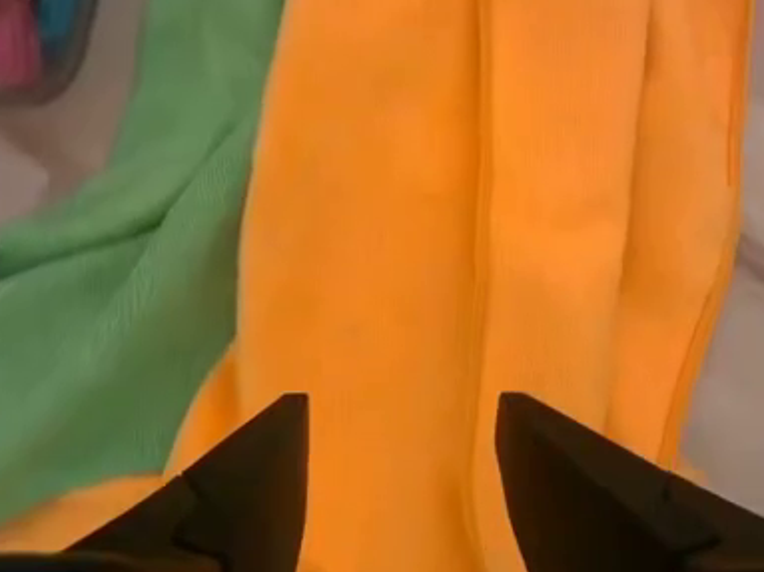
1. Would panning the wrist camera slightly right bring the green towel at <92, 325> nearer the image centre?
no
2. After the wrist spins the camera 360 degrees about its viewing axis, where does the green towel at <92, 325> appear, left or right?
left
